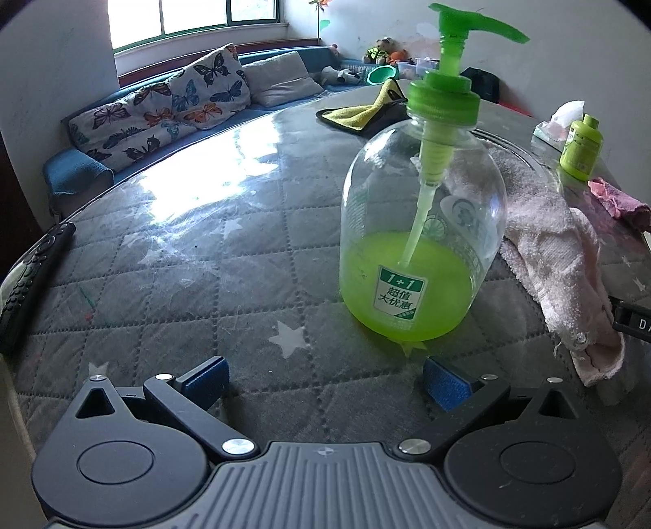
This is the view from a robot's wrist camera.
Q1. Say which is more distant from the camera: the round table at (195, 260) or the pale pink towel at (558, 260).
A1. The round table

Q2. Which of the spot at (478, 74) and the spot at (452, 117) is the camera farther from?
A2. The spot at (478, 74)

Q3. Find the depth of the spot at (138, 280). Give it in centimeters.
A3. 20.1 centimeters

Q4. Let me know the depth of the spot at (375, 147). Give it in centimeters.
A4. 12.2 centimeters

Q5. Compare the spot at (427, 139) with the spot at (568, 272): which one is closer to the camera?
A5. The spot at (427, 139)

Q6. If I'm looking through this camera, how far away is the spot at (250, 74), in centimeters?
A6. 158.9 centimeters

